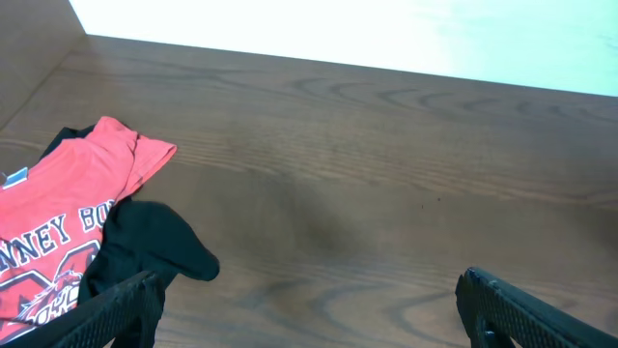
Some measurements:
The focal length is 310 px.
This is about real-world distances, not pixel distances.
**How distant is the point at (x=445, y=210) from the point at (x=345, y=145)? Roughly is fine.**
0.22m.

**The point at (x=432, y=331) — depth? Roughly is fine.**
0.44m.

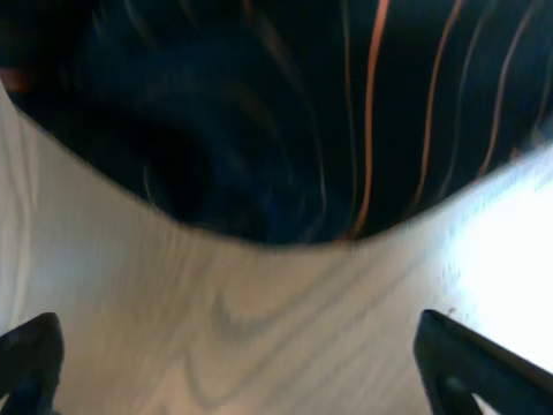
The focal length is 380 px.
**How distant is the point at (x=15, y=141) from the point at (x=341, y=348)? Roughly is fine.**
0.29m.

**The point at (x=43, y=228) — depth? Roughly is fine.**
0.31m.

